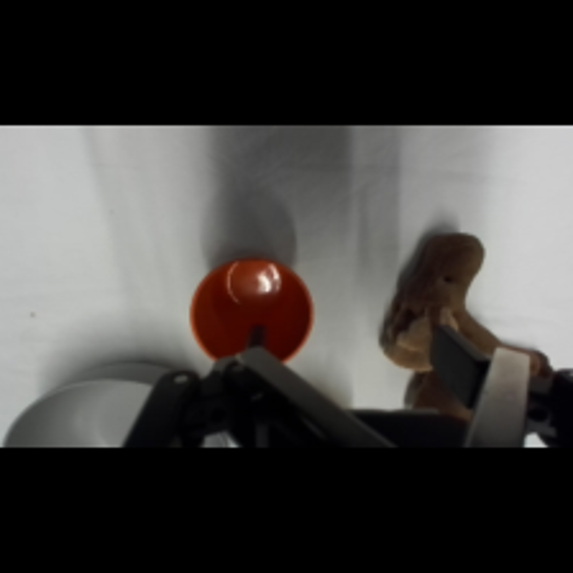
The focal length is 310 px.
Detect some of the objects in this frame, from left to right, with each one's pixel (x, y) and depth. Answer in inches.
- white bowl: [101, 408], 11.5 in
- orange bowl: [239, 298], 10.9 in
- brown plush toy: [436, 292], 9.7 in

